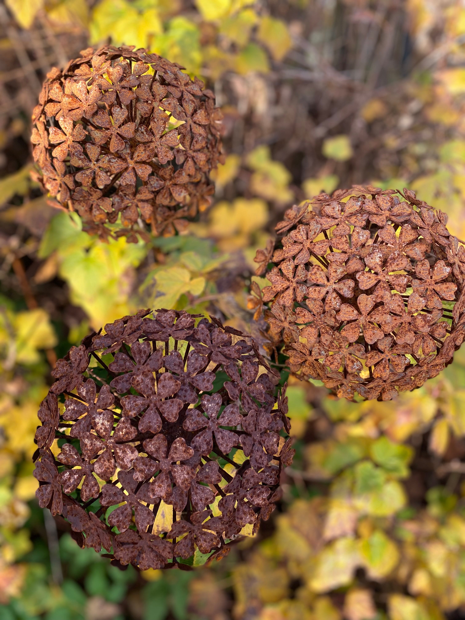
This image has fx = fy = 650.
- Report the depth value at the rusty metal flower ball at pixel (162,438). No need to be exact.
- The rusty metal flower ball at pixel (162,438) has a depth from the camera of 29 centimeters.
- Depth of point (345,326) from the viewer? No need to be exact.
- In camera coordinates, point (345,326) has a depth of 31 centimeters.
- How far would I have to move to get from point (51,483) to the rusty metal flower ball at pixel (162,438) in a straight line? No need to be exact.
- A straight line from point (51,483) to the rusty metal flower ball at pixel (162,438) would be 6 centimeters long.
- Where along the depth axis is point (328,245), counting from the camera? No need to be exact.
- Relative to the camera, point (328,245) sits at a depth of 31 centimeters.
